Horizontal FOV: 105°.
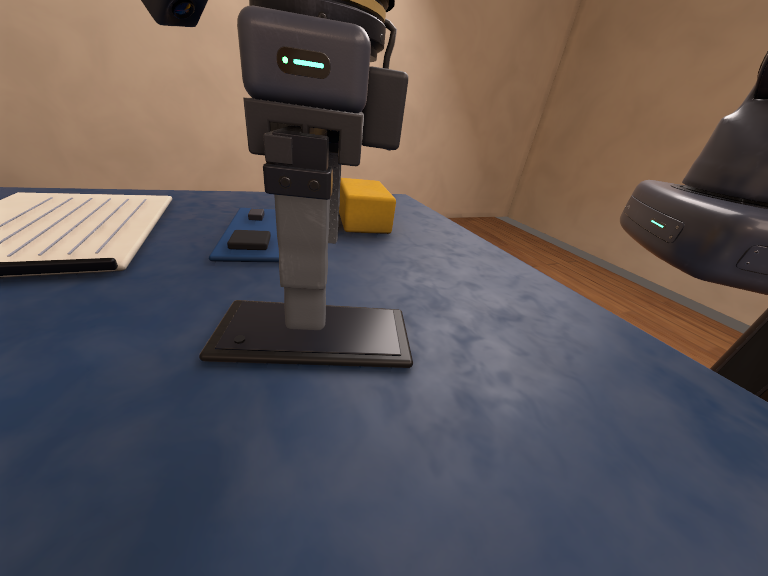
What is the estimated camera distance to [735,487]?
0.605 feet

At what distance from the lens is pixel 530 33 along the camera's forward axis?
2663mm

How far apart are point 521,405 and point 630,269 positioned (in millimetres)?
3158

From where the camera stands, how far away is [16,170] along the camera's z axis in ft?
5.866

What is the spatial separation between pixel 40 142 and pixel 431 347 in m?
2.746

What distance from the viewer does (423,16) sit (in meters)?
2.254

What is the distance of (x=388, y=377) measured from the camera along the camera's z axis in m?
0.226

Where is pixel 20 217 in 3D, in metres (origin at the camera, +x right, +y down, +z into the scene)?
(-0.444, -0.086, 0.361)

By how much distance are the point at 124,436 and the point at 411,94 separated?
2933mm

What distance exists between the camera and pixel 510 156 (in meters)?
3.272

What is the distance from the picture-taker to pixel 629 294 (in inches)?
86.68

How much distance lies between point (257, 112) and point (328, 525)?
18.6 cm

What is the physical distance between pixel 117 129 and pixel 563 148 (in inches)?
146.01

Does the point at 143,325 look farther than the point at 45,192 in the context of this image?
No

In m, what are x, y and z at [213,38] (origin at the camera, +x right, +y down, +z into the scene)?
(-1.067, -1.561, 1.849)

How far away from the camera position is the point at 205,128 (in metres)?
2.057

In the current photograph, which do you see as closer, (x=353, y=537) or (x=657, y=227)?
(x=353, y=537)

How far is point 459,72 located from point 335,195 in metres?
3.034

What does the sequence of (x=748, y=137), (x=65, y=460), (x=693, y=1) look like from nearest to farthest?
(x=65, y=460) → (x=748, y=137) → (x=693, y=1)

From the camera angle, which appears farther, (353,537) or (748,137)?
(748,137)

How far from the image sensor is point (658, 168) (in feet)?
7.696

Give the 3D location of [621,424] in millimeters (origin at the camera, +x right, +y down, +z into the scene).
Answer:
(173, 99, 215)

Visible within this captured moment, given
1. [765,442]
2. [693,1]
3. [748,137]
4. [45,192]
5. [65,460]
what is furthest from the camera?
[693,1]
